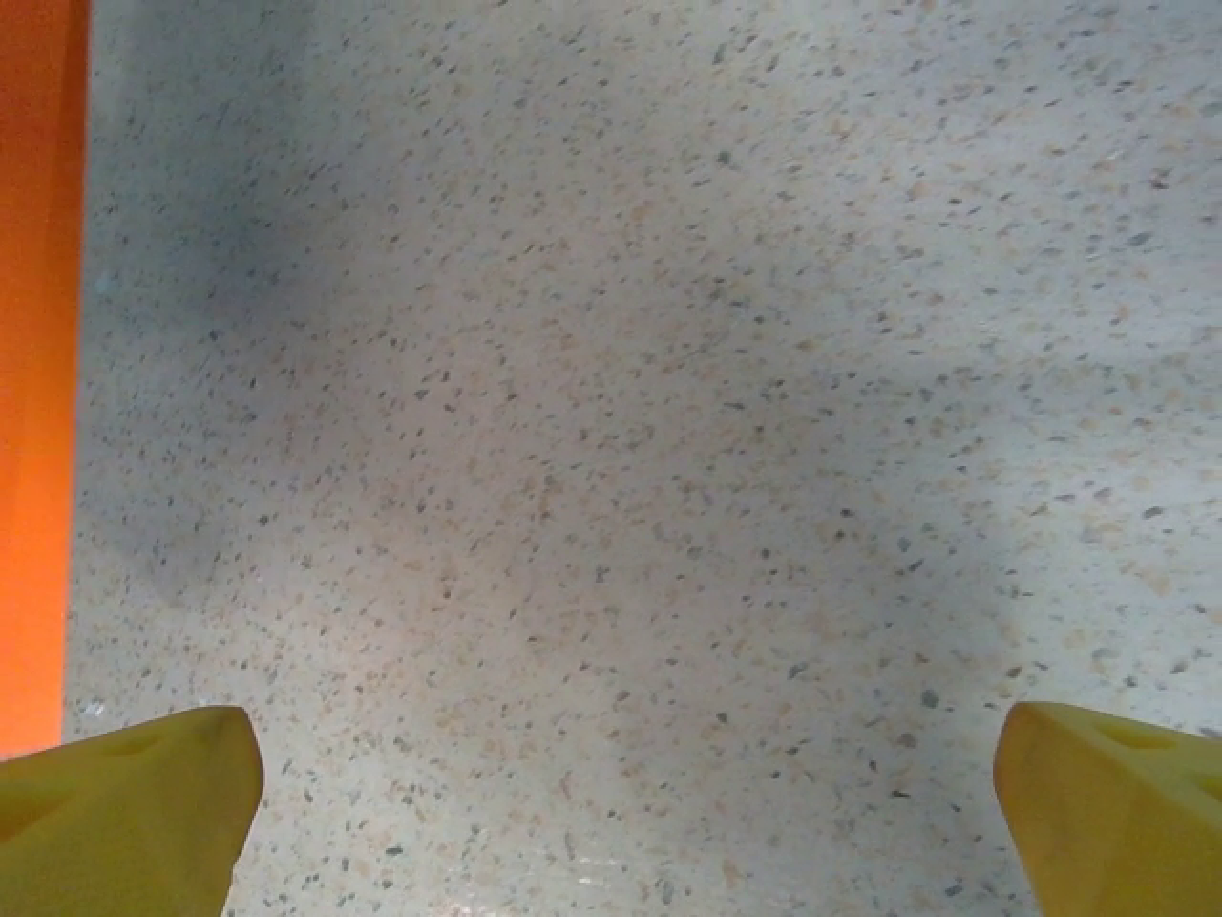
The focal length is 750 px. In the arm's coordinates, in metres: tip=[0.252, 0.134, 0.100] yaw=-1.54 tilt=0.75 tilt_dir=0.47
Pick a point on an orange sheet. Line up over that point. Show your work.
Orange sheet: at (44, 33)
Going straight down, the gripper lands at: (769, 686)
Offset right in the image ≈ -0.138 m
Offset up in the image ≈ 0.146 m
Image right, in the arm's axes = (cos(yaw), sin(yaw)) = (cos(-1.54), sin(-1.54)) = (0.031, -1.000)
Image up, in the arm's axes = (-sin(yaw), cos(yaw)) = (1.000, 0.031)
Move = offset right × image right + offset up × image up = -0.138 × (0.031, -1.000) + 0.146 × (1.000, 0.031) = (0.142, 0.143) m
New position = tip + move = (0.252, 0.134) + (0.142, 0.143) = (0.394, 0.277) m
Distance to move = √(0.142² + 0.143²) = 0.202 m
Lined up to begin with (within 0.02 m)? 0.202 ≥ 0.02, so no
